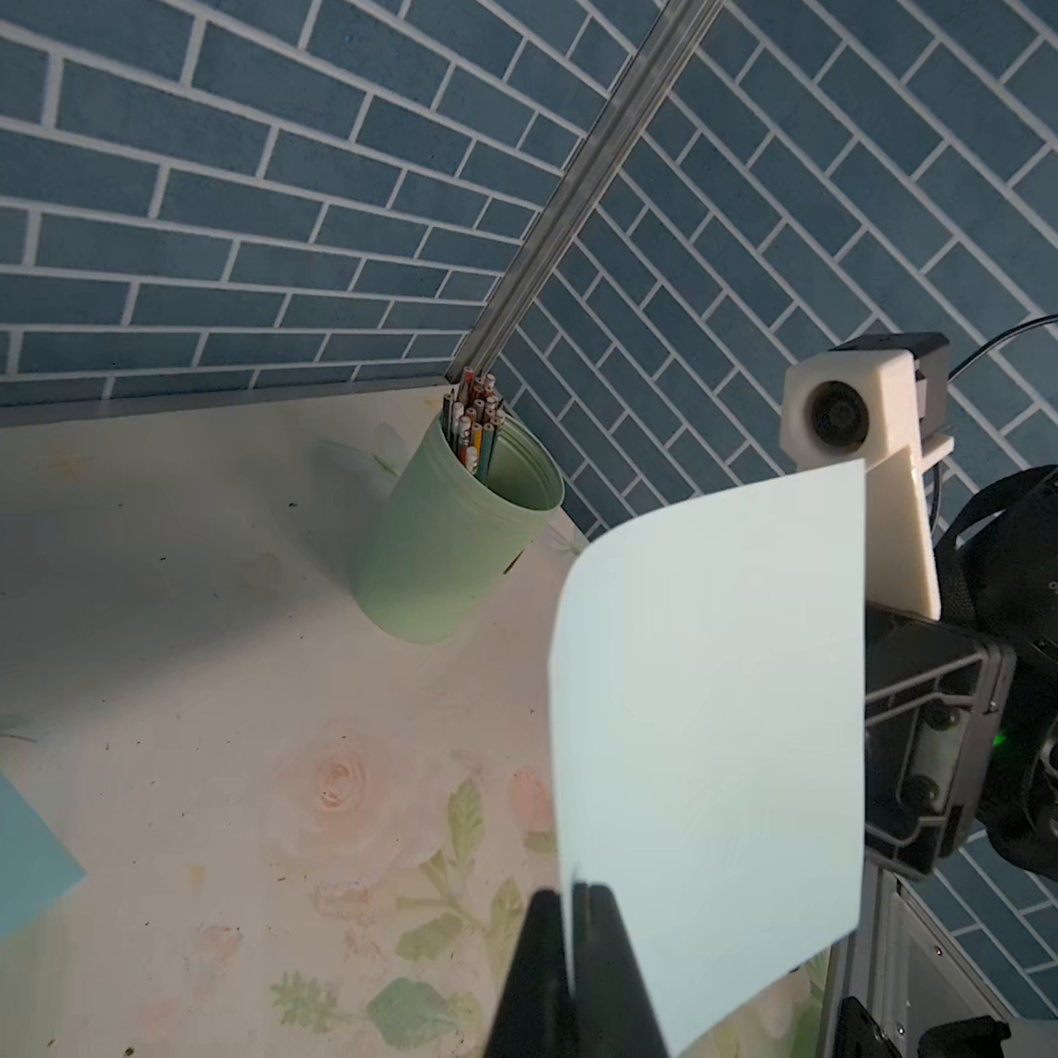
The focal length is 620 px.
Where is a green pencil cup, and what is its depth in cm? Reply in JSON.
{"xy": [456, 531], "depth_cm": 42.4}
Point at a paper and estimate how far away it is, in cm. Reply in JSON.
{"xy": [707, 642], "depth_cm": 11.5}
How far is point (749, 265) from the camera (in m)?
0.625
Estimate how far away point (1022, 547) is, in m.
0.226
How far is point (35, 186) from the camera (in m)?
0.338
